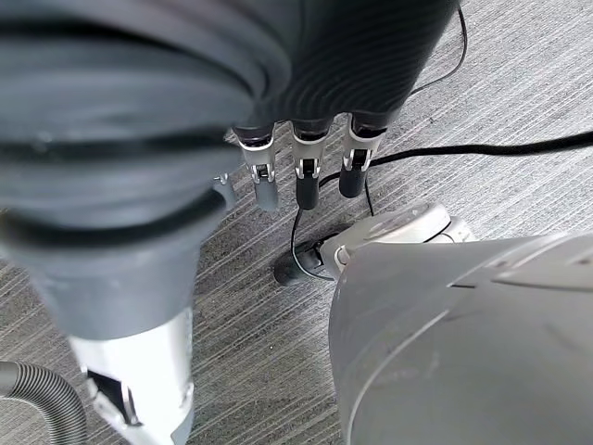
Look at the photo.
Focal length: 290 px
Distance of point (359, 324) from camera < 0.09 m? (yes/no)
no
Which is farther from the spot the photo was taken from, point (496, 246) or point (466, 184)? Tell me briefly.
Looks like point (466, 184).
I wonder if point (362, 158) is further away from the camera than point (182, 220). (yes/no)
yes
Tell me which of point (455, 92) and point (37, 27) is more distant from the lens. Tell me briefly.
Point (455, 92), I'd say.
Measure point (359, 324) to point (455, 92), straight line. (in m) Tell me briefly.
approx 0.558 m
